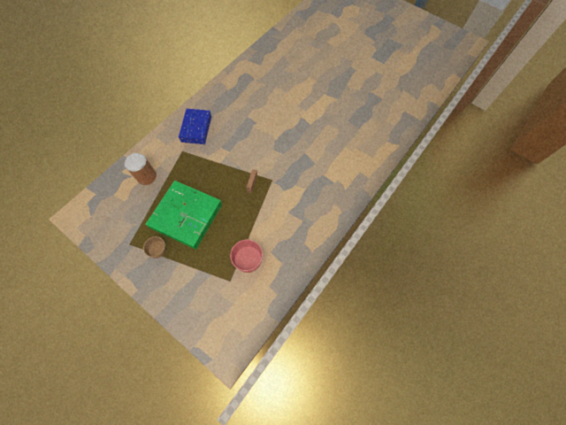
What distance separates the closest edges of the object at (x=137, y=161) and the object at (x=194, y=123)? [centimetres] ~15.3cm
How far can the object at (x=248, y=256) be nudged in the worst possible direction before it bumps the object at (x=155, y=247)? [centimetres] ~22.7cm
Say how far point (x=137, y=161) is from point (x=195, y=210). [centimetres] ~26.0cm
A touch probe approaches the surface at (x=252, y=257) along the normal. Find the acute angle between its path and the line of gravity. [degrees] ~0°
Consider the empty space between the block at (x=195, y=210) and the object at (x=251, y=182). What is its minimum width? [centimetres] ~10.2cm
